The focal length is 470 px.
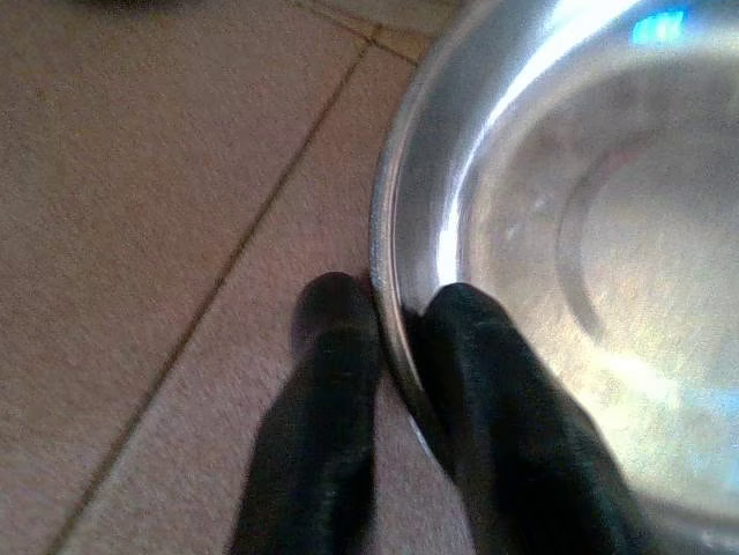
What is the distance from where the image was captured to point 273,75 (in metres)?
0.149

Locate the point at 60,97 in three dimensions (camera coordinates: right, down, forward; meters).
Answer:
(-0.084, -0.049, 0.124)

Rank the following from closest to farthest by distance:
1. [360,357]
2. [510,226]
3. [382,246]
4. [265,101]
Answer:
[360,357] → [382,246] → [510,226] → [265,101]

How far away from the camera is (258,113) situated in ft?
0.463

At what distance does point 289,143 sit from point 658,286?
10.8 cm

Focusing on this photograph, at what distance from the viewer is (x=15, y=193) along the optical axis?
11.1 centimetres

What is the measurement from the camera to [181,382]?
0.104 m

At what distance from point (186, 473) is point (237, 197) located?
0.231 ft

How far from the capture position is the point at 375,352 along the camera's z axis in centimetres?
7.7

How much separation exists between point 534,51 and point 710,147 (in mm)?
54

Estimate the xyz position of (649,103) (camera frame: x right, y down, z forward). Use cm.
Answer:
(7.6, -4.8, 12.5)

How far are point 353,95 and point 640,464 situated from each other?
13.2cm

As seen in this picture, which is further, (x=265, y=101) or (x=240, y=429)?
(x=265, y=101)

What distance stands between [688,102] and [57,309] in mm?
168

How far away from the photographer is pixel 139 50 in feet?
0.451

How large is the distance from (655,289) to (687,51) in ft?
0.222

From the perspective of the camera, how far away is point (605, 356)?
11.1 cm

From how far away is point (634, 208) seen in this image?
12.0cm

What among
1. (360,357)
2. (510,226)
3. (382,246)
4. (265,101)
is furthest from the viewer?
(265,101)

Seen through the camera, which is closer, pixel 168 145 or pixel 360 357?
pixel 360 357

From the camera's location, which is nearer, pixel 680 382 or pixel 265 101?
pixel 680 382

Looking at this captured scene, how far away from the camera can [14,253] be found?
4.14 inches

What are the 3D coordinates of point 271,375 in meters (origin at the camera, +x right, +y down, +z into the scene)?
(-0.023, 0.022, 0.108)
